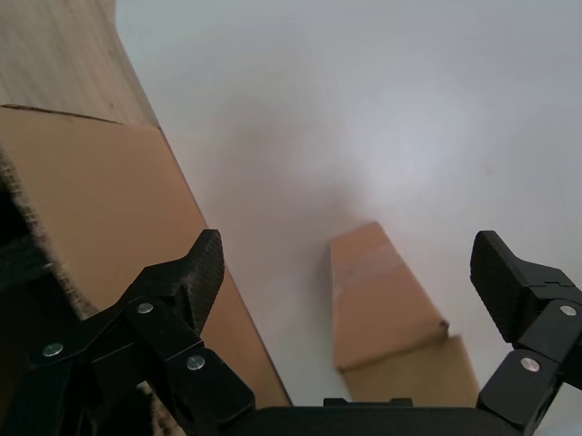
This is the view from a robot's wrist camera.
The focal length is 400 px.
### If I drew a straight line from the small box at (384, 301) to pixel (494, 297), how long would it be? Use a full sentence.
The actual distance between the small box at (384, 301) and pixel (494, 297) is close to 0.073 metres.

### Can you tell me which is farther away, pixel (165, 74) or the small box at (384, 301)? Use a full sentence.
In this photo, of pixel (165, 74) and the small box at (384, 301), the more distant one is pixel (165, 74).

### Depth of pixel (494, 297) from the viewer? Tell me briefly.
Pixel (494, 297) lies at roughly 0.136 metres from the camera.

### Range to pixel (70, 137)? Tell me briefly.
Measured from the camera, pixel (70, 137) is 0.257 metres away.

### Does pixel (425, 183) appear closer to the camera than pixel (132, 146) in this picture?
nope

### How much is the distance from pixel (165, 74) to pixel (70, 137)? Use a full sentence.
A straight line from pixel (165, 74) to pixel (70, 137) would be 0.151 metres long.

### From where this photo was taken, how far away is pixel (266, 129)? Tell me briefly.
The image puts pixel (266, 129) at a depth of 0.384 metres.

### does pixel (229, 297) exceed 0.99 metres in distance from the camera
nope

